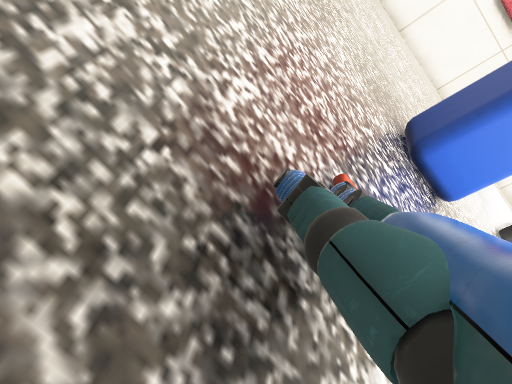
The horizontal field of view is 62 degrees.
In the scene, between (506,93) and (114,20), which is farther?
(506,93)

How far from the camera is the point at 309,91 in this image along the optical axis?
308mm

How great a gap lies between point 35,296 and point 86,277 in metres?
0.013

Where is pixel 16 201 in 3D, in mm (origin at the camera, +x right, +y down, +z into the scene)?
(-54, 2, 97)

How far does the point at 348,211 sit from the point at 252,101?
4.75 inches

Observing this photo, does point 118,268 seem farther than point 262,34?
No

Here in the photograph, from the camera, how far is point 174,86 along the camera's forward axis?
171mm

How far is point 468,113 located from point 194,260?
39.7cm

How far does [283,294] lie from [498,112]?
0.361 metres

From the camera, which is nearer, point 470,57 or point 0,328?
point 0,328

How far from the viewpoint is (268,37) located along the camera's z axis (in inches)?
11.54

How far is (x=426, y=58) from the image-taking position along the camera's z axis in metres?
1.303

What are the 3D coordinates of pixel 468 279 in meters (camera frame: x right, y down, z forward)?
(0.040, 0.016, 0.080)

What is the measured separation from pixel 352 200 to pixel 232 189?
0.050 m

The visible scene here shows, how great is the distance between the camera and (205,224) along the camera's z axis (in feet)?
0.478

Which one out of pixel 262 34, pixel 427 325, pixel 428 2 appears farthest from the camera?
pixel 428 2

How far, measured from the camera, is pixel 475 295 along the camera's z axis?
75 millimetres

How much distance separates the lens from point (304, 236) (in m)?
0.128

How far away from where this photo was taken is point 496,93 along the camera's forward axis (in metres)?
0.429

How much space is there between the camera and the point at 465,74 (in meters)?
1.306

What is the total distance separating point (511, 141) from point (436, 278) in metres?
0.413

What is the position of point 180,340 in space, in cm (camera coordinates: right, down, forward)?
(-2.0, 4.0, 11.5)

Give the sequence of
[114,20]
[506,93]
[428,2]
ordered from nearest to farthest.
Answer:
[114,20]
[506,93]
[428,2]
